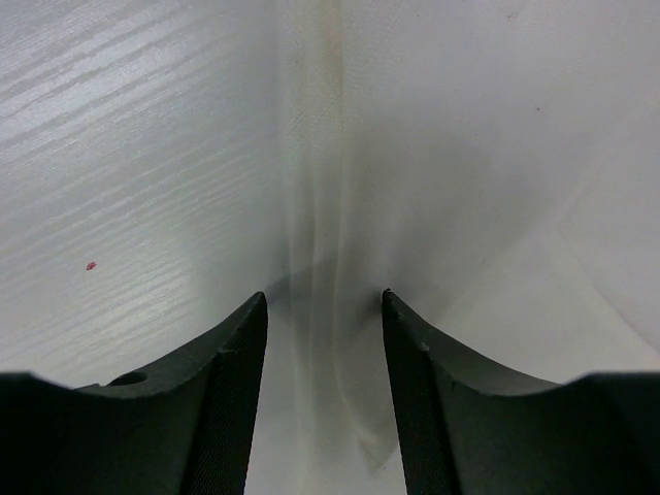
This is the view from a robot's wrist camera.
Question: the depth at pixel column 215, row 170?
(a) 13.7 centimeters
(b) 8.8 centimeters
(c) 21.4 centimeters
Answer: a

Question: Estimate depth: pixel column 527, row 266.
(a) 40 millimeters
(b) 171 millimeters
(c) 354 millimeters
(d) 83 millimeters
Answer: b

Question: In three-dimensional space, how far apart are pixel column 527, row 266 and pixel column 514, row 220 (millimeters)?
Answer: 22 millimeters

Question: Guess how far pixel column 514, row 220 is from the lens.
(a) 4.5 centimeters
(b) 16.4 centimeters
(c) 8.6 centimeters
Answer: b

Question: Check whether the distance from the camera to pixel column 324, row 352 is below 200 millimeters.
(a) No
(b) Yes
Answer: b

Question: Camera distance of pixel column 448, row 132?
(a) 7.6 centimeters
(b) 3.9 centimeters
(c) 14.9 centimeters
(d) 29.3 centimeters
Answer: c

